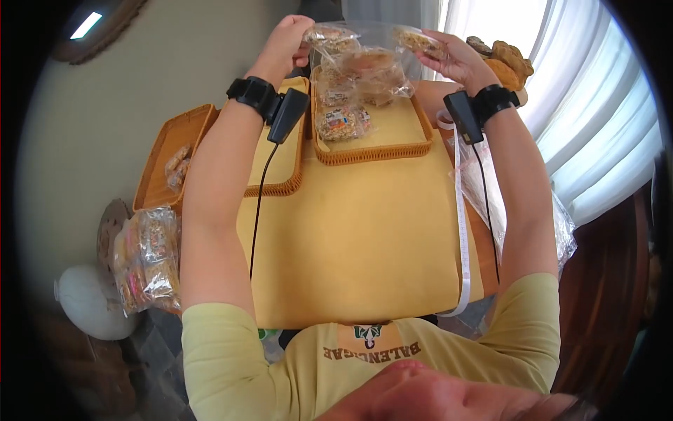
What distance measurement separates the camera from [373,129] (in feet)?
1.48

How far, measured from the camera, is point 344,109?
41.5 centimetres

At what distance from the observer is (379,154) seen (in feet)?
1.35

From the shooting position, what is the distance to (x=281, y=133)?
0.788 feet

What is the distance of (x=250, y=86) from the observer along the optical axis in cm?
19.2

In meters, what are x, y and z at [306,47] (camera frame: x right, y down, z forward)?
(-0.050, -0.225, 0.244)

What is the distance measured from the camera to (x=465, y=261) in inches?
12.95

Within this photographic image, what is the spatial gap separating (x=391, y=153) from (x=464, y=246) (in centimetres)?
22.8

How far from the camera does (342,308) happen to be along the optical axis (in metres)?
0.33

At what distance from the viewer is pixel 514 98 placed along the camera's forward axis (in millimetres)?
185

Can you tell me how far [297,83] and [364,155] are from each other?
1.005ft

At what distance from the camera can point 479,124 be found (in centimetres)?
21.8

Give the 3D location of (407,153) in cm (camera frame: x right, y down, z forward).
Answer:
(13.2, -10.4, 40.6)

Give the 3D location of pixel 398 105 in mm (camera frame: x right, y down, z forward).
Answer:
(140, -245, 475)

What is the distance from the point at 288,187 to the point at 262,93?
0.679 feet
